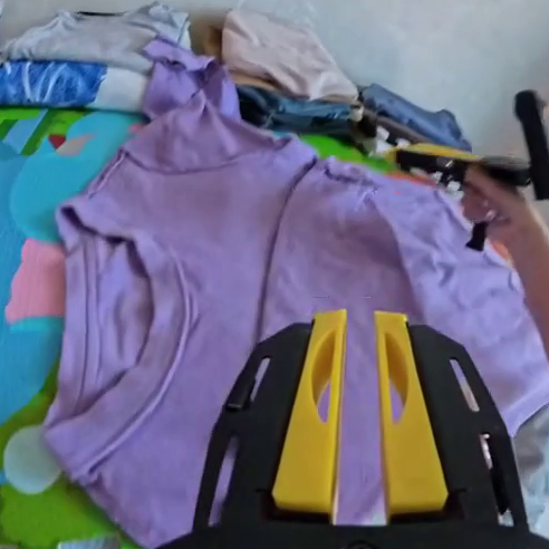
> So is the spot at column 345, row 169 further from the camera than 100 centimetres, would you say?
No.
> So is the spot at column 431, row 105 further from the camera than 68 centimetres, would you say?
Yes.
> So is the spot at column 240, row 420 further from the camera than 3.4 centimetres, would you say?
Yes.
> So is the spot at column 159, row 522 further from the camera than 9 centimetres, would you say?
Yes.
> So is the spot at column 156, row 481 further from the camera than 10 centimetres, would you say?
Yes.
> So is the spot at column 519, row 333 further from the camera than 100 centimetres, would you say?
No.
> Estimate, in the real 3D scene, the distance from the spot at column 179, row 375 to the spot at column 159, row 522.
13.2 centimetres.
